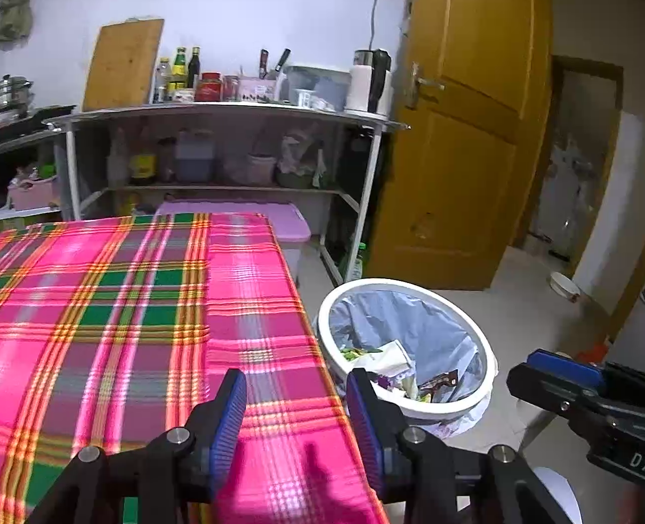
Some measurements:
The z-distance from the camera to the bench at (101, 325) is 24.9 cm.
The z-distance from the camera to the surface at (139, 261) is 36.7 cm.
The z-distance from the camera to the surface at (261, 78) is 113.6 cm.
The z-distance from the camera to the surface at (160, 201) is 116.8 cm.
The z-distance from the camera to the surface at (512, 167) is 126.1 cm.
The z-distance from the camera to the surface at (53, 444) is 12.7 cm.
